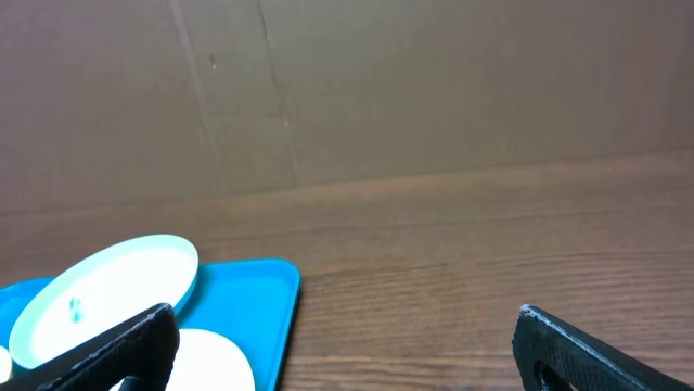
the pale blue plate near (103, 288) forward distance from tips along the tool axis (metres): 0.263
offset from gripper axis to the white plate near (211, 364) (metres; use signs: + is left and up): 0.117, -0.193
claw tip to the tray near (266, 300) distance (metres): 0.309
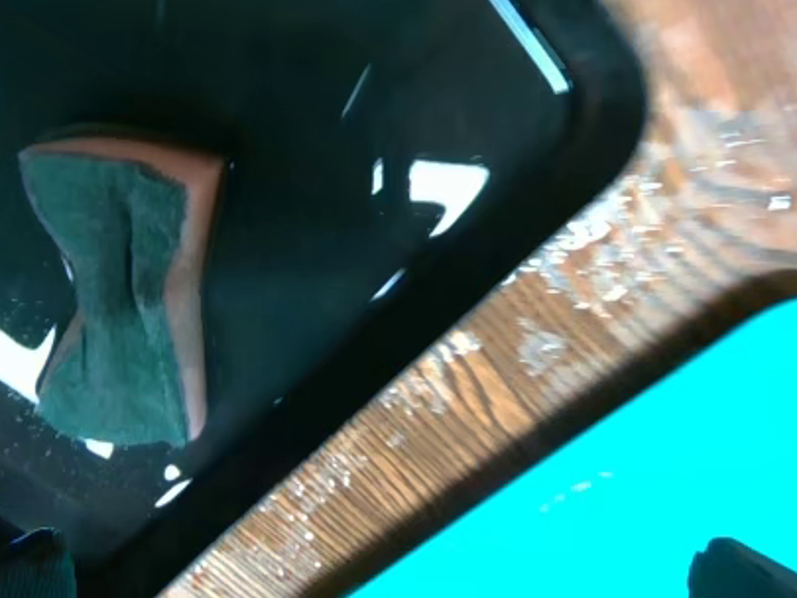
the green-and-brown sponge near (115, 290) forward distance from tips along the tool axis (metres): 0.098
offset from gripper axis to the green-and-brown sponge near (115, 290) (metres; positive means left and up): 0.076, 0.005
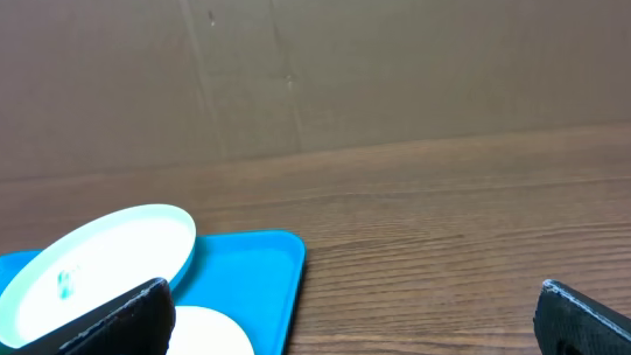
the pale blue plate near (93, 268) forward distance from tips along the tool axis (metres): 0.255
